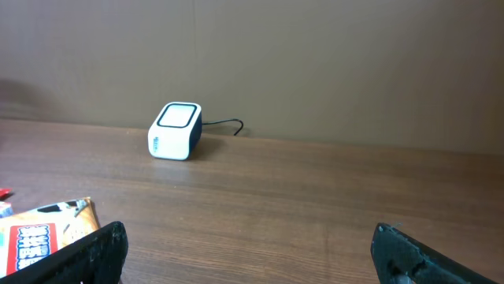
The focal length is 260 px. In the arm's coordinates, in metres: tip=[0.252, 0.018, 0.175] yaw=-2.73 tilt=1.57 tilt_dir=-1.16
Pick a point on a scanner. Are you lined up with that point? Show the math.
Scanner: at (175, 129)
Where the gripper would land if lowered straight down: below the image
Error right in the image ≈ -0.151 m
Error up in the image ≈ 0.405 m
Image right, in the arm's axes = (cos(yaw), sin(yaw)) = (cos(-2.73), sin(-2.73)) = (-0.916, -0.400)
Image up, in the arm's axes = (-sin(yaw), cos(yaw)) = (0.400, -0.916)
Move = error right × image right + error up × image up = -0.151 × (-0.916, -0.400) + 0.405 × (0.400, -0.916) = (0.300, -0.311) m
New position = tip + move = (0.252, 0.018) + (0.300, -0.311) = (0.552, -0.293) m
Distance to move = √(0.300² + (-0.311)²) = 0.432 m
Lined up (within 0.02 m)? 0.432 ≥ 0.02, so no
